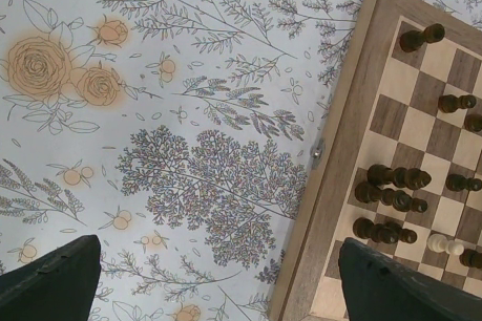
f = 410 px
(1) Should the camera swing right or left to bring the pale pawn at (438, 242) toward the centre of the view?
Solution: right
(2) With the camera's rightward direction counted as positive, is the sideways correction the gripper needs to line up with the pale pawn at (438, 242) negative or positive?
Solution: positive
